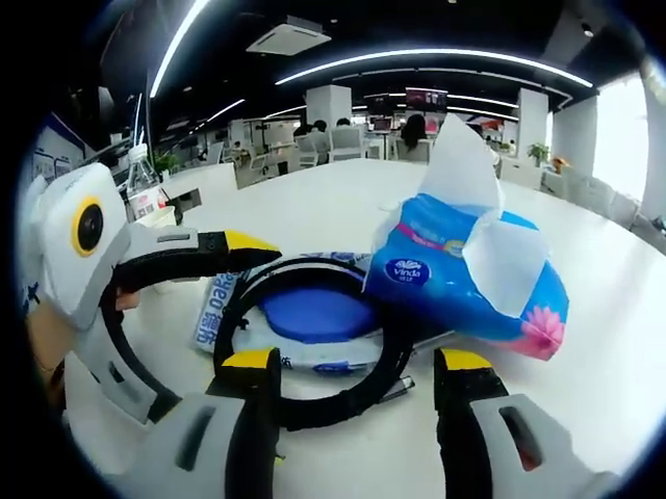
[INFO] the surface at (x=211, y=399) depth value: 0.052 m
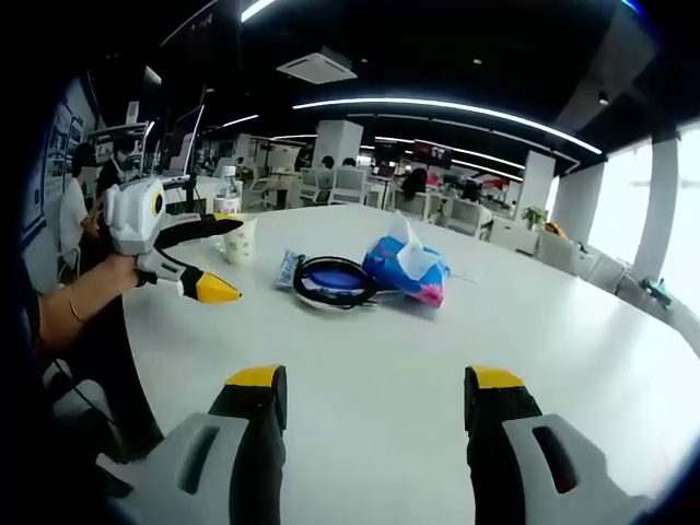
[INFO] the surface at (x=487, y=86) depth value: 2.371 m
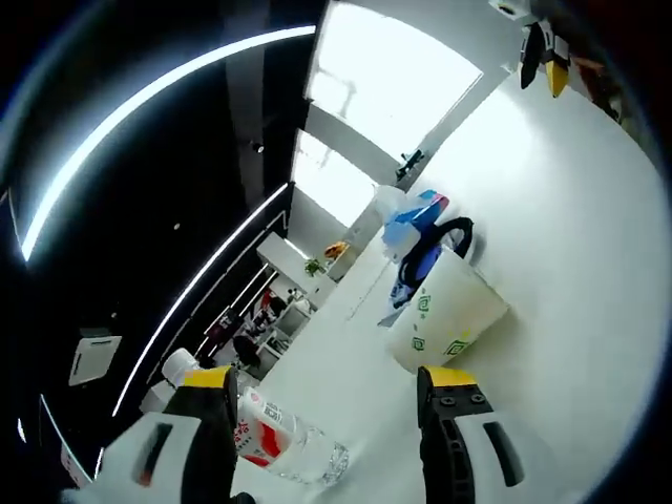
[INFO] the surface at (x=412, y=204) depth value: 0.358 m
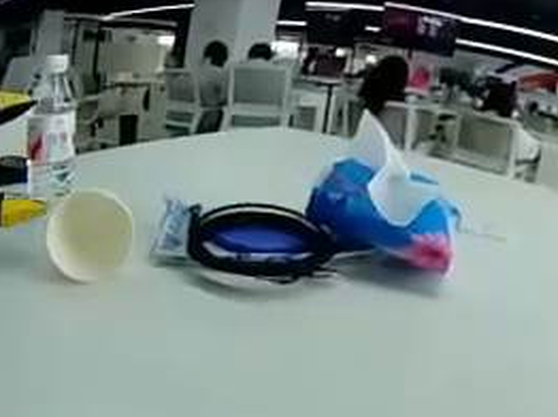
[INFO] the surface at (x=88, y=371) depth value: 0.237 m
